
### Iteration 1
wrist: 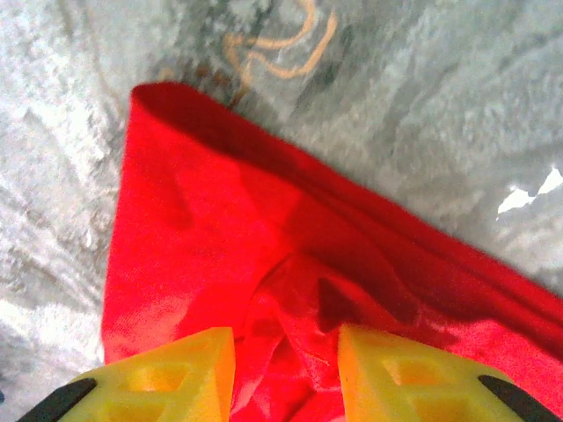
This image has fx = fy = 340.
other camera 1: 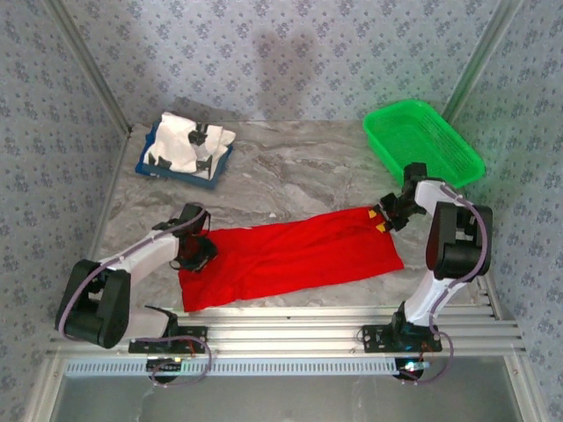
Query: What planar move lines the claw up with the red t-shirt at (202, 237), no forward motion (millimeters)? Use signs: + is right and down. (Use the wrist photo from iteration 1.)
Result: (-23, -24)
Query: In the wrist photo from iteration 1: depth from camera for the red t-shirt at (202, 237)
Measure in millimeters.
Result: 96

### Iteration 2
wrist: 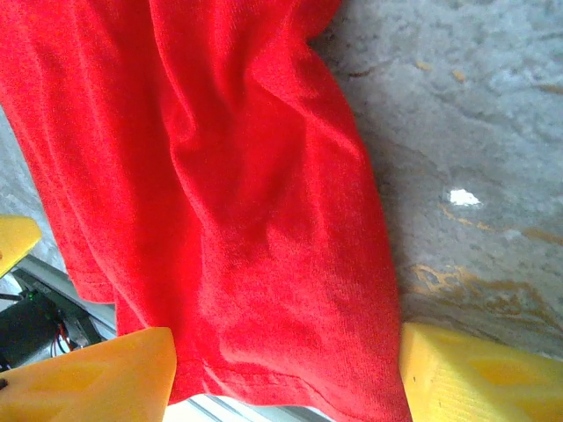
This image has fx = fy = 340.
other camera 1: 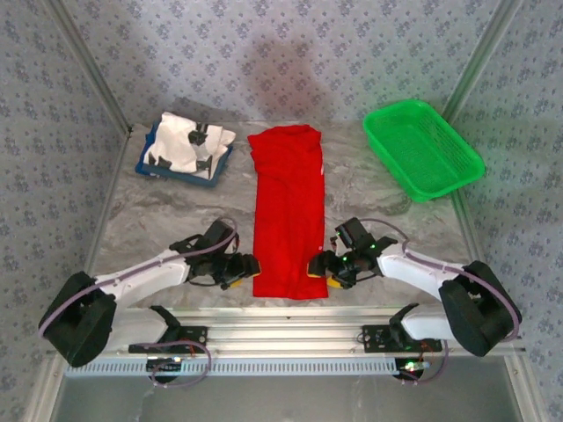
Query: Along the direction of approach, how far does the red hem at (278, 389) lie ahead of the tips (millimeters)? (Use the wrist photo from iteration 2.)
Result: 12
